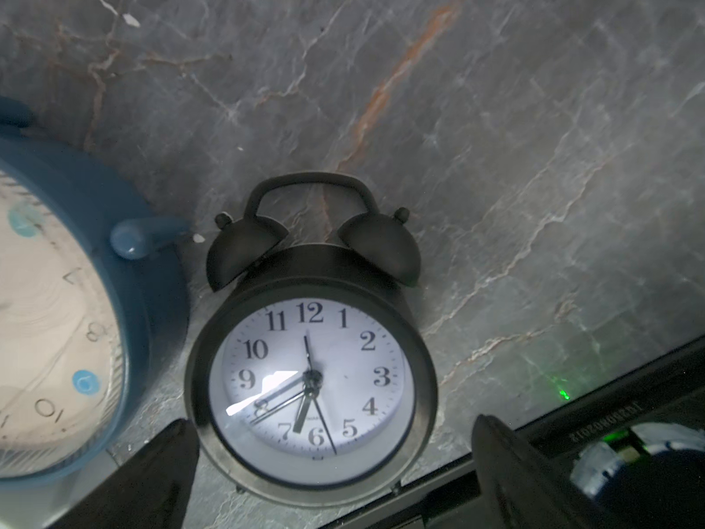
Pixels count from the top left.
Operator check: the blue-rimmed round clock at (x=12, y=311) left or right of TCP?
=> Left.
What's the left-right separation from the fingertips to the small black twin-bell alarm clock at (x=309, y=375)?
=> Left 1.0 cm.
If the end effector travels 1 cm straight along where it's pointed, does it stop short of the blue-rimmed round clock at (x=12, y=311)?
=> Yes.
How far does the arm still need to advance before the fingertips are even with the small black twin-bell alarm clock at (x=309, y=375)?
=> 1.4 cm.
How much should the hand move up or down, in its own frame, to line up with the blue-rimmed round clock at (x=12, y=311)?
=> Up 2.7 cm.
